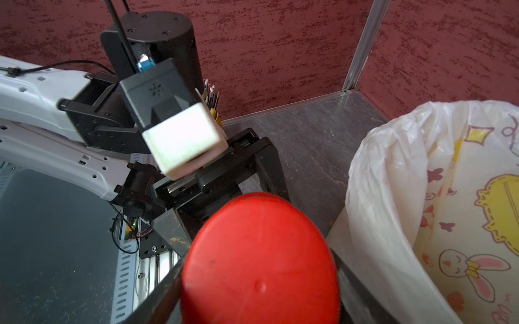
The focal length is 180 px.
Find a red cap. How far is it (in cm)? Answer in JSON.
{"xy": [260, 273], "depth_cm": 6.9}
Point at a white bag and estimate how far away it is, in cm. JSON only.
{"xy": [449, 145], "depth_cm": 21.5}
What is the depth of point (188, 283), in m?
0.07
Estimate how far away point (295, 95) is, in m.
0.73
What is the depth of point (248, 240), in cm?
7.3
